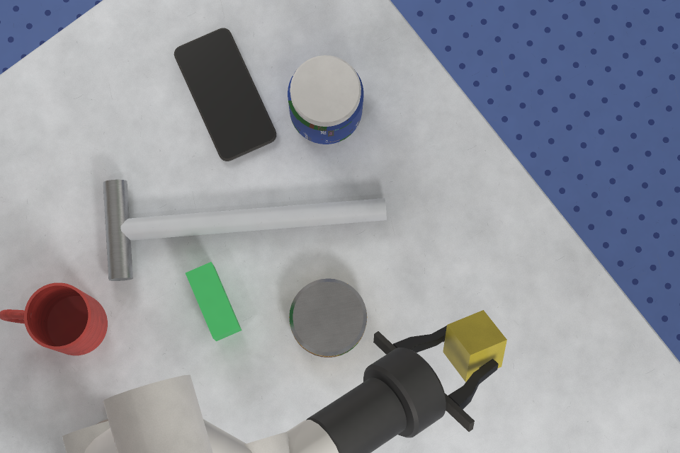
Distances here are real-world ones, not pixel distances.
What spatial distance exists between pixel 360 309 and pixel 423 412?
11.85 inches

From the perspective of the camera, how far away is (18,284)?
159.7cm

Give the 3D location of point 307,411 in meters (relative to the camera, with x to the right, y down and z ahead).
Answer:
(-0.036, 0.204, 1.579)

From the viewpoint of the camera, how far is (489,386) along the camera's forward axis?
62.38 inches

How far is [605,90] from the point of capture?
2.469 meters

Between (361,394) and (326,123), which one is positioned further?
(326,123)

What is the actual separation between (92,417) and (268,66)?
0.441m

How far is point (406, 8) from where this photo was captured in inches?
97.94

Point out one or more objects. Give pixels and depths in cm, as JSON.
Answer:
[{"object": "jar", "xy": [325, 100], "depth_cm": 153.2}, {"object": "hammer", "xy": [215, 222], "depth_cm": 158.3}]

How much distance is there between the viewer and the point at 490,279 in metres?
1.602

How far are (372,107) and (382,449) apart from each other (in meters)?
0.384

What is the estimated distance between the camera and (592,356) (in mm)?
1590

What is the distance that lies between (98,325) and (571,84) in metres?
1.196

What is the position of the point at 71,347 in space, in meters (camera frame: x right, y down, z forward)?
(-0.278, 0.125, 1.484)

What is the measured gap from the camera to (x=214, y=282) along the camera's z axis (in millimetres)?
1552

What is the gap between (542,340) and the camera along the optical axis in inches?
62.69

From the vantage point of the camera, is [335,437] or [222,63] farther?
[222,63]

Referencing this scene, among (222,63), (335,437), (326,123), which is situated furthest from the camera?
(222,63)
